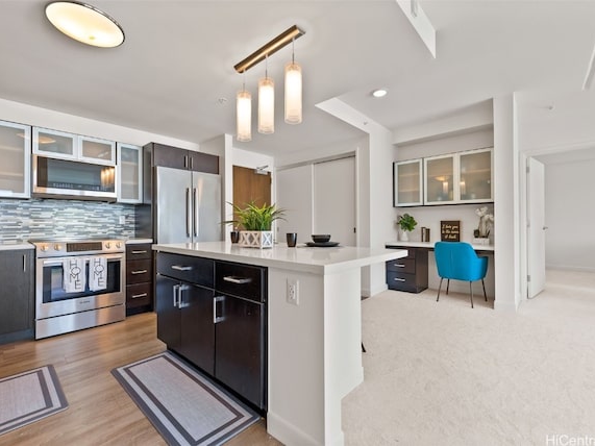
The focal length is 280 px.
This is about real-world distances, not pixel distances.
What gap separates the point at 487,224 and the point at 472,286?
905 mm

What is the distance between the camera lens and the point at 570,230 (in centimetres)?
578

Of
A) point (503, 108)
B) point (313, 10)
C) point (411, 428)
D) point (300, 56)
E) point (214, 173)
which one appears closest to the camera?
point (411, 428)

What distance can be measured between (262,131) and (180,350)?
176cm

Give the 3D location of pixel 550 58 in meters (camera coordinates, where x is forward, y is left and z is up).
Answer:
(2.49, -2.25, 1.46)

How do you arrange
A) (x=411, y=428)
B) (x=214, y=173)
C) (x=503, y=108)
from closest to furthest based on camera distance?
1. (x=411, y=428)
2. (x=503, y=108)
3. (x=214, y=173)

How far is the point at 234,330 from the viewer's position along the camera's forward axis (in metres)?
1.59

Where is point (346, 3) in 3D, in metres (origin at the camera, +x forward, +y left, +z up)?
(1.65, -0.29, 1.29)

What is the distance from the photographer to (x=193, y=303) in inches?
75.9

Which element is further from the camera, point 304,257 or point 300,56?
point 300,56

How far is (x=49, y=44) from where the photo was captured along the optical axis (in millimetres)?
2009

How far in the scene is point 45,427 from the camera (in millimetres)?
1464

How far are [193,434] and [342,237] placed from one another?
142 inches

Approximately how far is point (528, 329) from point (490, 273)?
141 cm

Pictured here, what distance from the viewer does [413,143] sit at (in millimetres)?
4458

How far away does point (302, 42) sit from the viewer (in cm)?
199

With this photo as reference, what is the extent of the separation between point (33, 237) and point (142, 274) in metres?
1.16

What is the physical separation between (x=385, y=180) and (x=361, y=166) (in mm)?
523

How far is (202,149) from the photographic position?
4464 mm

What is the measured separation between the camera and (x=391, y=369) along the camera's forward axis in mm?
1996

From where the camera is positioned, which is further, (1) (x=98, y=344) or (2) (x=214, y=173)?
(2) (x=214, y=173)

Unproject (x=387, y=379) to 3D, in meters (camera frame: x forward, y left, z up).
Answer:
(1.86, -0.59, -1.04)
